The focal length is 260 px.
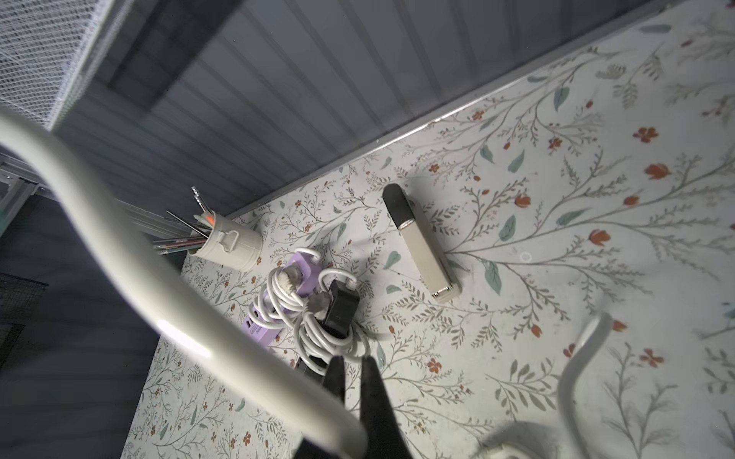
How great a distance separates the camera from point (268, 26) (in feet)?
1.135

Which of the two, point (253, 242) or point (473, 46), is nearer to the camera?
point (473, 46)

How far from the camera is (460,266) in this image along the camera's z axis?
30.9 cm

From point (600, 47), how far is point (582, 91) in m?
0.060

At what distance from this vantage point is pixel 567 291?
0.242m

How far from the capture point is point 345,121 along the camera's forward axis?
1.558 ft

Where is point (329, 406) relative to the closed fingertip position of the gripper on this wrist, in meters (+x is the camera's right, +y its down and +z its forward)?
(-0.007, -0.012, -0.036)

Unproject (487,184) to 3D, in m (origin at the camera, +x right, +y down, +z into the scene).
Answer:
(0.166, -0.048, 0.326)

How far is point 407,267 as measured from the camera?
348 millimetres

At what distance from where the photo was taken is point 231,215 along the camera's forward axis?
73.0 centimetres

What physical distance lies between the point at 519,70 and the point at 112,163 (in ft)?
2.731

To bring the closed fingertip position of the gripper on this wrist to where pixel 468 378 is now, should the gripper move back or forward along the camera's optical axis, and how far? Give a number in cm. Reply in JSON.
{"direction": "forward", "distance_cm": 16.8}

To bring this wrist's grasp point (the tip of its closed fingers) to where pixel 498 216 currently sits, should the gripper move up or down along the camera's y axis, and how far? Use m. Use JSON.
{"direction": "up", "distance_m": 0.061}

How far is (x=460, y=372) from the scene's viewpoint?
269 millimetres

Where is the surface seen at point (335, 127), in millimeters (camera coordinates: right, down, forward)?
(-40, -171, 485)

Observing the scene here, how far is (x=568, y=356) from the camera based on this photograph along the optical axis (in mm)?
226

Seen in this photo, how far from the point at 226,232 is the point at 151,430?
458 millimetres

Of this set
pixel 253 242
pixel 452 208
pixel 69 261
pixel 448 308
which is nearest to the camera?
pixel 448 308

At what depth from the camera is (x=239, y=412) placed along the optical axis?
1.422 feet

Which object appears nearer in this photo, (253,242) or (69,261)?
(253,242)

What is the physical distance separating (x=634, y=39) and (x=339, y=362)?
444 millimetres

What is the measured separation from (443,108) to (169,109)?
48.1 centimetres

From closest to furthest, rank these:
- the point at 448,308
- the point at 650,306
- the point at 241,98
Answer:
the point at 650,306 → the point at 448,308 → the point at 241,98

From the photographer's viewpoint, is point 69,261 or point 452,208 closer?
point 452,208

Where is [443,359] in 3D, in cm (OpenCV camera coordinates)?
(9.6, 13.7, 28.2)

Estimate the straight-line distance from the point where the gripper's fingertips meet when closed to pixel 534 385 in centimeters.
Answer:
22.7

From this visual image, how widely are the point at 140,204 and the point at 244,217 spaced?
13.70 inches
